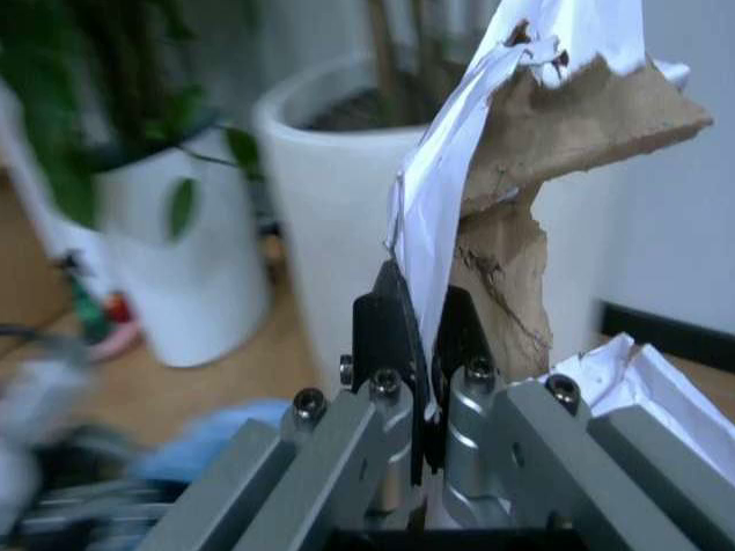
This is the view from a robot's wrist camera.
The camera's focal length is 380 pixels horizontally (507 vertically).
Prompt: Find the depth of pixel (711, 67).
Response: ~565 mm

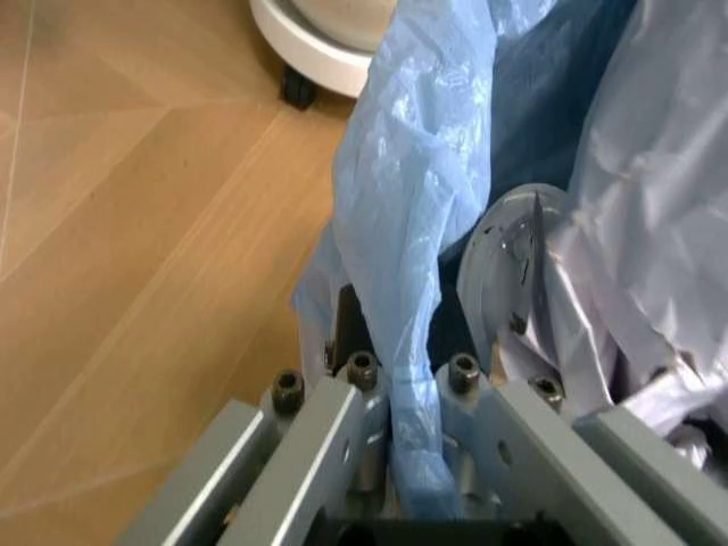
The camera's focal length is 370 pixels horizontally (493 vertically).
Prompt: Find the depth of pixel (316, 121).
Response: ~599 mm

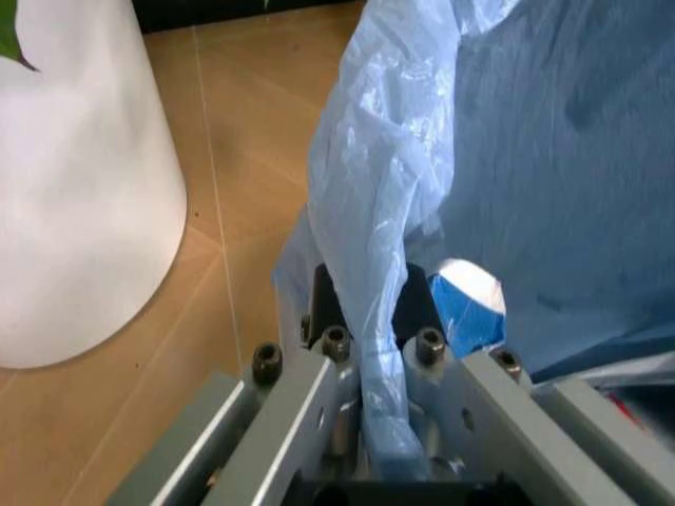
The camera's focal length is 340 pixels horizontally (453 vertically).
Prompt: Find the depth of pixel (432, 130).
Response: ~115 mm

